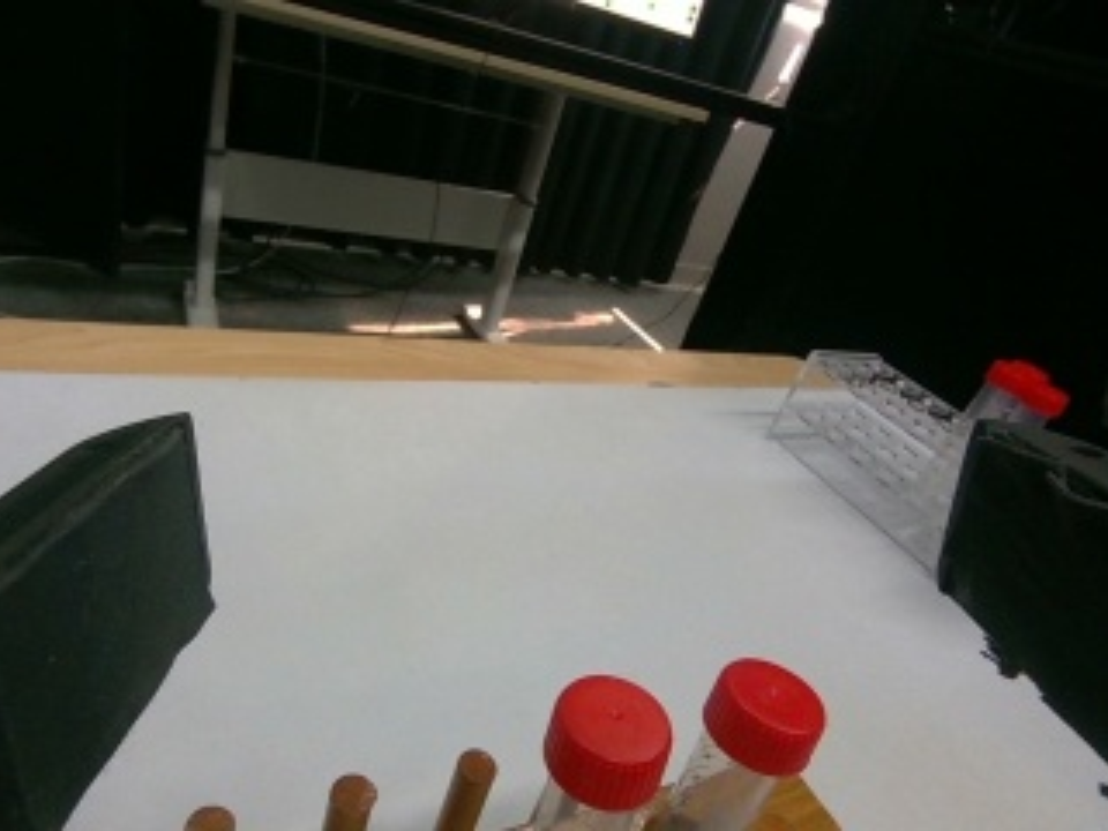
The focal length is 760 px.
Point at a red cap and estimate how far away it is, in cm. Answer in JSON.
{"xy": [607, 742], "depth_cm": 12.3}
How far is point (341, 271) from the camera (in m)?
2.188
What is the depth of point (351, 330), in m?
1.890
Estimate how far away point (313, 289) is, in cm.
203.7
